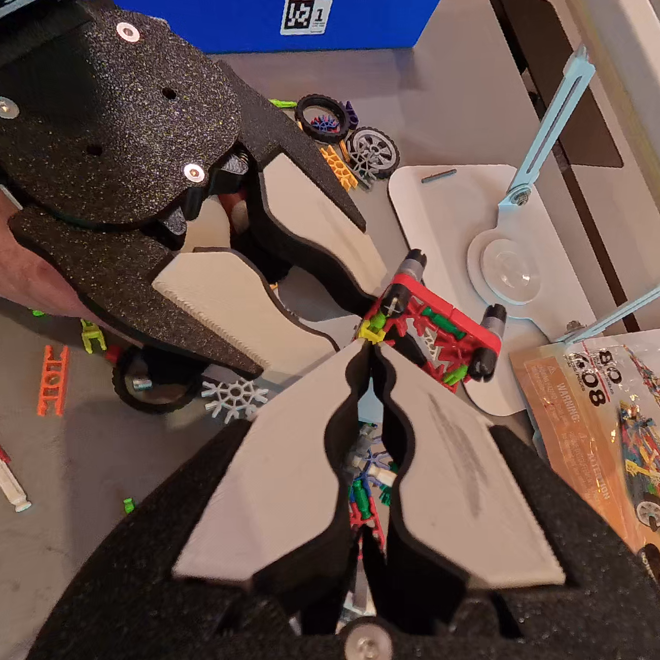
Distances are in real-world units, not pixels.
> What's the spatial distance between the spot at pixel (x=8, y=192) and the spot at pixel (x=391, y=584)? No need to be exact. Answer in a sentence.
The 3D distance between the spot at pixel (x=8, y=192) and the spot at pixel (x=391, y=584) comes to 9 in.
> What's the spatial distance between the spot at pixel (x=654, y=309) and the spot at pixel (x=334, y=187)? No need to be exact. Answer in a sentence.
The 3D distance between the spot at pixel (x=654, y=309) and the spot at pixel (x=334, y=187) comes to 16 in.
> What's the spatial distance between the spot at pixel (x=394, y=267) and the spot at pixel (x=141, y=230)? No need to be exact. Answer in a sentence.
The 3D distance between the spot at pixel (x=394, y=267) and the spot at pixel (x=141, y=230) comes to 9 in.
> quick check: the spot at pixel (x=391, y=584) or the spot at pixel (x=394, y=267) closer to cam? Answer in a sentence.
In this photo, of the spot at pixel (x=391, y=584) and the spot at pixel (x=394, y=267), the one closer to the camera is the spot at pixel (x=391, y=584).
